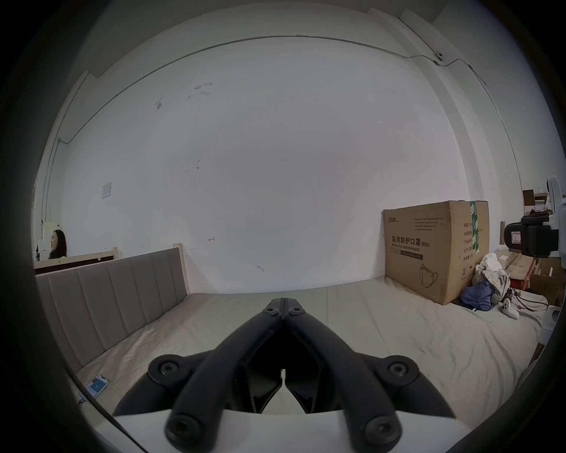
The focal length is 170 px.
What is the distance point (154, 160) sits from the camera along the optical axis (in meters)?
1.106

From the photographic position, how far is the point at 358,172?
3.620 ft

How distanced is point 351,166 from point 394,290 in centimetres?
88.8

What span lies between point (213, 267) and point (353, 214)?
1059 mm

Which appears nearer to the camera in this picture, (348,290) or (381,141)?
(348,290)

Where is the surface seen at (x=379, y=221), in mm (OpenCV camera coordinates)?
(709, -43, 1109)

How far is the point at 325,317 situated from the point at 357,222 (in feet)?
2.301

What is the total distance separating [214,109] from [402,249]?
1.770 m

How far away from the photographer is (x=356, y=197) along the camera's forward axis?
1.107 metres

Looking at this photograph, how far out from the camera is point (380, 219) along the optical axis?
3.637 ft

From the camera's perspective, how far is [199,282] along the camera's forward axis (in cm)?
111.3

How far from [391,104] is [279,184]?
1.385m

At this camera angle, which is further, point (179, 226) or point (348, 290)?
point (179, 226)

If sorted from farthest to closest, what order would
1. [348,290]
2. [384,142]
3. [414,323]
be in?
[384,142], [348,290], [414,323]

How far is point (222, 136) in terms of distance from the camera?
1106mm

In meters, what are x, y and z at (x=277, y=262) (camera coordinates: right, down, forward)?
(-0.038, 0.242, 1.113)

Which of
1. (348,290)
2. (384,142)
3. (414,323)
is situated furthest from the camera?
(384,142)

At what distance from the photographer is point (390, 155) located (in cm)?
109.8

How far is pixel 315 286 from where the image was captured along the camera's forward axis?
43.79 inches

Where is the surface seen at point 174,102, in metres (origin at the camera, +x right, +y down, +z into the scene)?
(-1.066, -1.221, 1.103)

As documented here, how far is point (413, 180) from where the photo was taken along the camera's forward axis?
1.099 meters

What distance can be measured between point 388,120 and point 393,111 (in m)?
0.160
